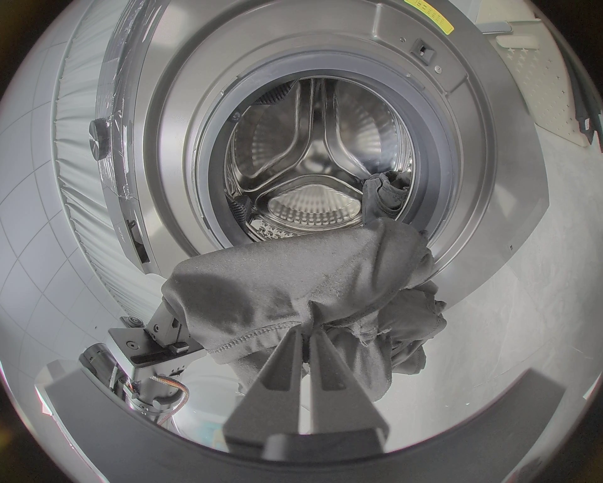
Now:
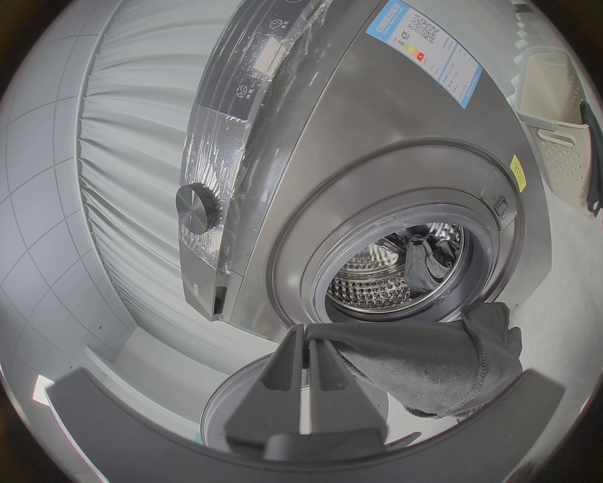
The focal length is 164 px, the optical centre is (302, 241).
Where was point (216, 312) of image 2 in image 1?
[144, 261]
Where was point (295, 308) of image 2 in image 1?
[199, 238]
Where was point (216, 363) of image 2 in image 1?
hidden
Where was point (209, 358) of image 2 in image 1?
hidden
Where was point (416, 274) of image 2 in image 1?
[369, 208]
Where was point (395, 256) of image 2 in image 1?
[354, 200]
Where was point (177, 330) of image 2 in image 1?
hidden
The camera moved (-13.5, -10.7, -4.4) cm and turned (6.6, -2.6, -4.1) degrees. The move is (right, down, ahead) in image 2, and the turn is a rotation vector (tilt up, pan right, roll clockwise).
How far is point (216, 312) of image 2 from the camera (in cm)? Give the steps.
Match in image 1: (144, 261)
Lens distortion: too large to triangulate
Depth by eye ≈ 31.2 cm
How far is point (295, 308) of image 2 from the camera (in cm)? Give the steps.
Match in image 1: (199, 238)
Lens distortion: too large to triangulate
Depth by eye ≈ 27.6 cm
